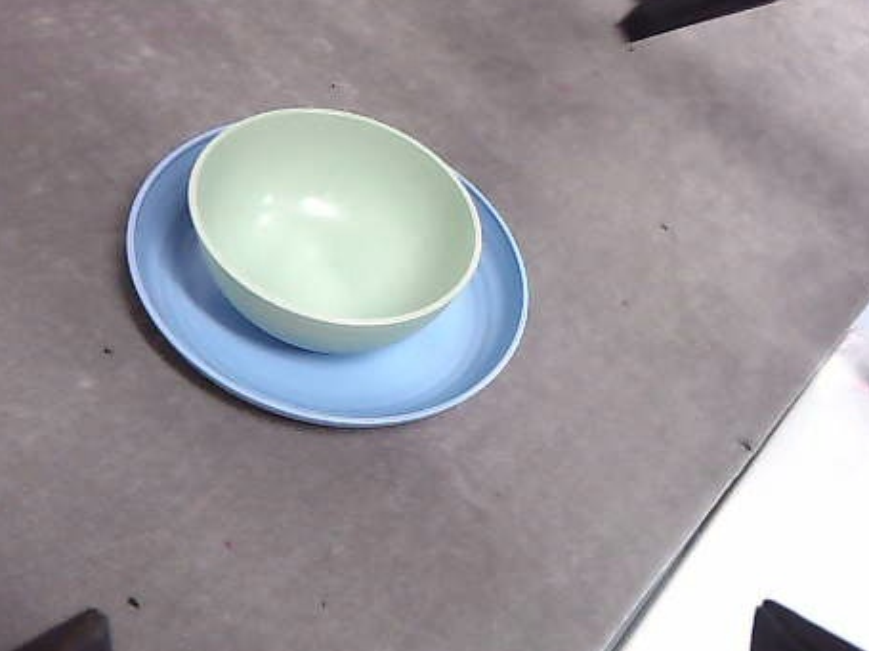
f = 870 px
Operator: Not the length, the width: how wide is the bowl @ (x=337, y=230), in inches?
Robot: 5.3 inches
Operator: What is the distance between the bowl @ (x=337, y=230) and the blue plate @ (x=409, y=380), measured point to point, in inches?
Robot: 4.1 inches
